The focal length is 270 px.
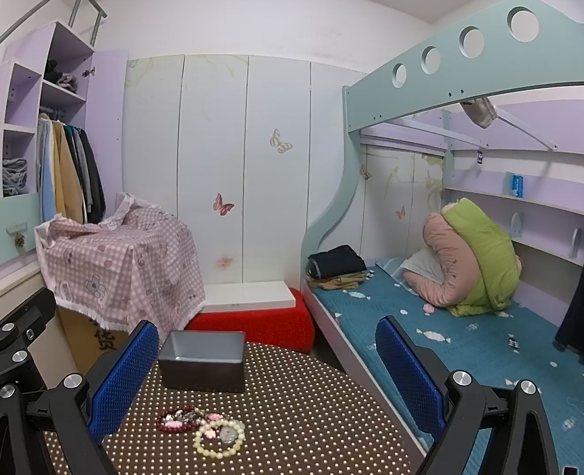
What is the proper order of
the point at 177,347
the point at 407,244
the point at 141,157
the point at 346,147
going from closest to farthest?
1. the point at 177,347
2. the point at 141,157
3. the point at 346,147
4. the point at 407,244

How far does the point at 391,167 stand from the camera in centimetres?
176.7

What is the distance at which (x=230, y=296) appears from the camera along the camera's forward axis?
1.48 m

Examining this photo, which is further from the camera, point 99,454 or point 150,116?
point 150,116

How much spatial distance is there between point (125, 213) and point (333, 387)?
54.01 inches

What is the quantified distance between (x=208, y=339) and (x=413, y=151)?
1.88m

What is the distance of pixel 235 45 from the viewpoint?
1385mm

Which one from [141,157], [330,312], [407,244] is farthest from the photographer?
[407,244]

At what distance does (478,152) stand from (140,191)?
7.205 feet

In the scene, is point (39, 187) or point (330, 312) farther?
point (330, 312)

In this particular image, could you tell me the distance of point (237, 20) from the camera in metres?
1.34

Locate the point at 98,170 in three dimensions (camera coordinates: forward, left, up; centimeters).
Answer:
(125.6, 110.9, 40.9)

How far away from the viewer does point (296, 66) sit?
4.914ft

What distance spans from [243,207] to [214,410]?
1.35 metres

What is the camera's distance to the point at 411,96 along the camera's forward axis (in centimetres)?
94.8

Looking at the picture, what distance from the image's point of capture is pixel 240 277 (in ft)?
5.56

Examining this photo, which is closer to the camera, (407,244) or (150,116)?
(150,116)

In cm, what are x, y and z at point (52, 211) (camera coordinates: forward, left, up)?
(82.7, 101.5, 12.6)

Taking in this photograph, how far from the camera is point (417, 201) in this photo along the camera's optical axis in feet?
6.12

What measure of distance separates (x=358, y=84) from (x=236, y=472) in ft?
5.59

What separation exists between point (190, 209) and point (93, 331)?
2.977 ft

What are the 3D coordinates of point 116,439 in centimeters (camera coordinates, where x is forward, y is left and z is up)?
(24.4, 23.9, -28.5)

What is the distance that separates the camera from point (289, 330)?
145.2 cm
